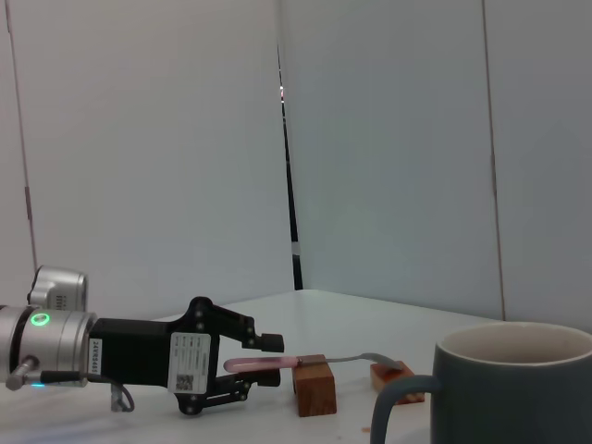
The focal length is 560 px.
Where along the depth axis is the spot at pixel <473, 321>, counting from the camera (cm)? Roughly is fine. 69 cm
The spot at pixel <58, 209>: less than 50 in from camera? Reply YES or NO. YES
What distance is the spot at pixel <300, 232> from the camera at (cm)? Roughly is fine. 99 cm
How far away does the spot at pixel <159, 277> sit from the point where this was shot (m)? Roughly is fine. 0.86 m
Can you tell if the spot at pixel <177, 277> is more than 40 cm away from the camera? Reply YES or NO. YES
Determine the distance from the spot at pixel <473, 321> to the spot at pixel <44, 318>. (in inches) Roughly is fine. 19 in
